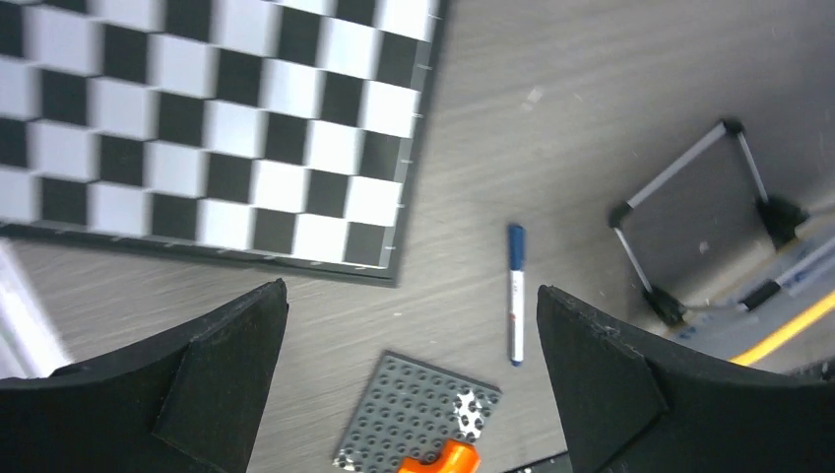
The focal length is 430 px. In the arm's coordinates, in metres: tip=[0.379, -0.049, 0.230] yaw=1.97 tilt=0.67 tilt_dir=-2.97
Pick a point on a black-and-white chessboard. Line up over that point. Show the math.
Black-and-white chessboard: pixel (213, 120)
Where the gripper would land: (370, 207)
Error right in the picture ≈ -0.110 m
Error up in the picture ≈ 0.066 m
Picture right, in the arm's axes = (cos(yaw), sin(yaw)) = (cos(1.97), sin(1.97)) = (-0.389, 0.921)
Picture up, in the arm's axes = (-sin(yaw), cos(yaw)) = (-0.921, -0.389)
Move = error right · picture right + error up · picture up = -0.110 · (-0.389, 0.921) + 0.066 · (-0.921, -0.389) = (-0.018, -0.127) m
Target = tip + move = (0.379, -0.049) + (-0.018, -0.127) = (0.361, -0.176) m
Distance to move = √((-0.018)² + (-0.127)²) = 0.128 m
Lined up before moving (within 0.02 m)? 0.128 ≥ 0.02, so no
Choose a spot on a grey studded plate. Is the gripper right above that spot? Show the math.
Grey studded plate: pixel (427, 406)
Where the gripper would land: (370, 207)
Error right in the picture ≈ 0.052 m
Error up in the picture ≈ -0.199 m
Picture right, in the arm's axes = (cos(yaw), sin(yaw)) = (cos(1.97), sin(1.97)) = (-0.389, 0.921)
Picture up, in the arm's axes = (-sin(yaw), cos(yaw)) = (-0.921, -0.389)
Move = error right · picture right + error up · picture up = 0.052 · (-0.389, 0.921) + (-0.199) · (-0.921, -0.389) = (0.163, 0.125) m
Target = tip + move = (0.379, -0.049) + (0.163, 0.125) = (0.542, 0.076) m
Distance to move = √(0.163² + 0.125²) = 0.205 m
Lined up (within 0.02 m)? 0.205 ≥ 0.02, so no
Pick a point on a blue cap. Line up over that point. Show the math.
Blue cap: pixel (514, 229)
Where the gripper would land: (370, 207)
Error right in the picture ≈ 0.130 m
Error up in the picture ≈ -0.027 m
Picture right, in the arm's axes = (cos(yaw), sin(yaw)) = (cos(1.97), sin(1.97)) = (-0.389, 0.921)
Picture up, in the arm's axes = (-sin(yaw), cos(yaw)) = (-0.921, -0.389)
Move = error right · picture right + error up · picture up = 0.130 · (-0.389, 0.921) + (-0.027) · (-0.921, -0.389) = (-0.026, 0.130) m
Target = tip + move = (0.379, -0.049) + (-0.026, 0.130) = (0.353, 0.081) m
Distance to move = √((-0.026)² + 0.130²) = 0.133 m
Lined up before moving (within 0.02 m)? 0.133 ≥ 0.02, so no
